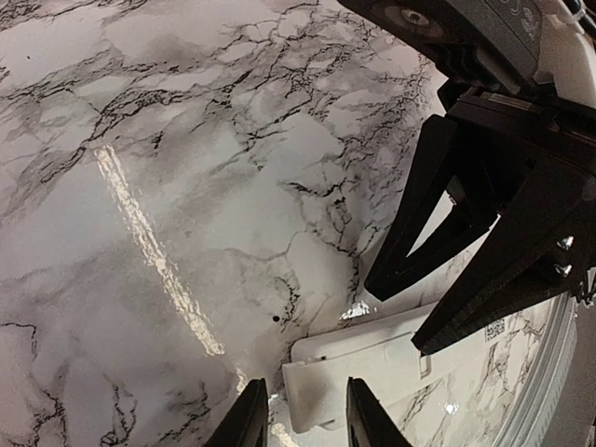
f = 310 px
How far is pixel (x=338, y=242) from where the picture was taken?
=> 0.142 m
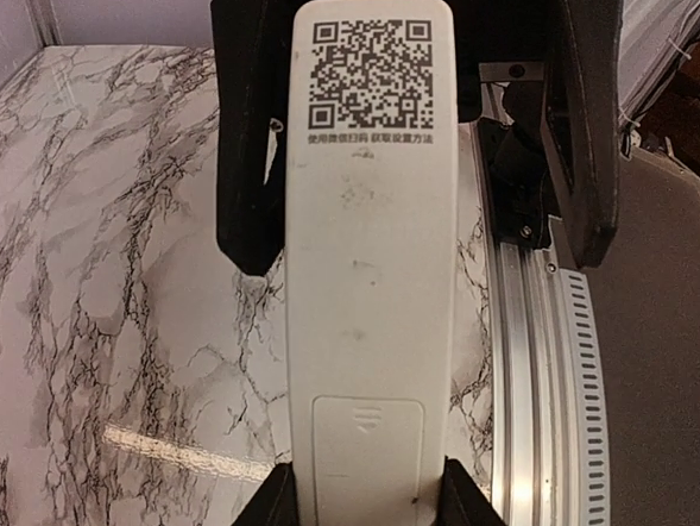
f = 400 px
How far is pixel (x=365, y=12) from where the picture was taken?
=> 0.075 m
